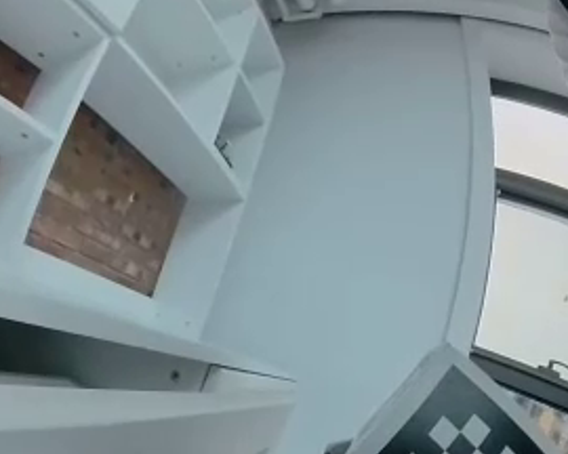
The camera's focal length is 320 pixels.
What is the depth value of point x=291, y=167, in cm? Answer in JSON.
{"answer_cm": 159.1}
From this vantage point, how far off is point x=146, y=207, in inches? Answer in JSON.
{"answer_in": 44.9}
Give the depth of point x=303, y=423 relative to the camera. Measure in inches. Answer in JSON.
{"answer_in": 42.8}
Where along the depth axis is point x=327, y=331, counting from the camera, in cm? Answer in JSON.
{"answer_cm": 123.8}
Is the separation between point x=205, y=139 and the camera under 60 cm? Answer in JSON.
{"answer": false}
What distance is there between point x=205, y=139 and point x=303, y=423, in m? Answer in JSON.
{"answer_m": 1.023}
